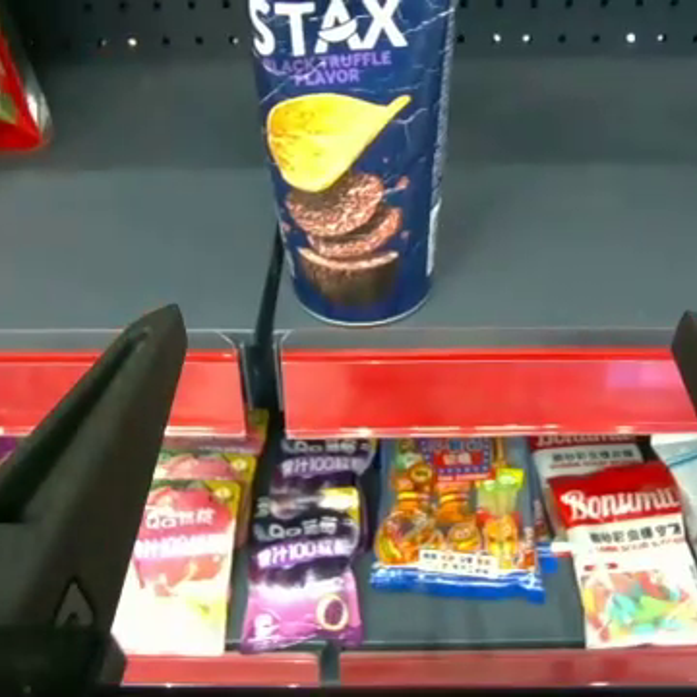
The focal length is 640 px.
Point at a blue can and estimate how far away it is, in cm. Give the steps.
Location: (347, 157)
Edges: (270, 162), (440, 162)
Apparent size = 440 - 270 = 170 px
Physical size ≈ 6.4 cm
Distance from the camera = focal length × physical size / apparent size = 640 × 6.4 / 170 = 24.1 cm
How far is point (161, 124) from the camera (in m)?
0.410
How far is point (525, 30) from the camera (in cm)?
46.2
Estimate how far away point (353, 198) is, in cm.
23.4
